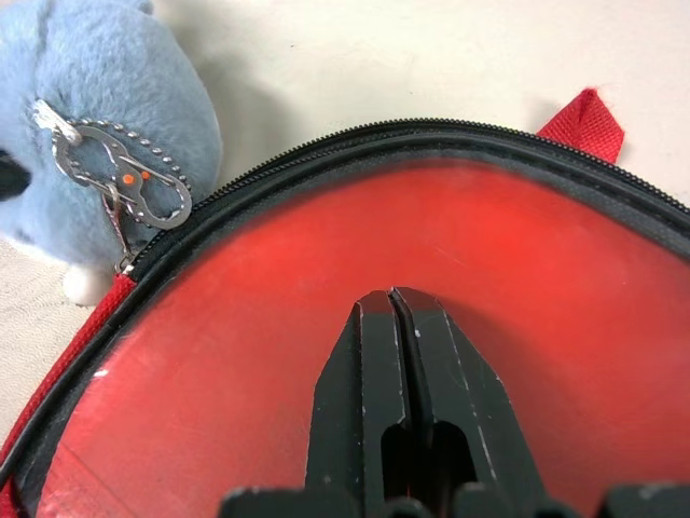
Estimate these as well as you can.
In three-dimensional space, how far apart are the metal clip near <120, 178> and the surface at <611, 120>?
About 14.8 centimeters
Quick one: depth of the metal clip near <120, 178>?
About 11.0 centimeters
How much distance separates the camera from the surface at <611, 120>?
About 13.4 centimeters
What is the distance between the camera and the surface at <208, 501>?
About 9.5 centimeters
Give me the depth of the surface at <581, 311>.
About 10.0 centimeters
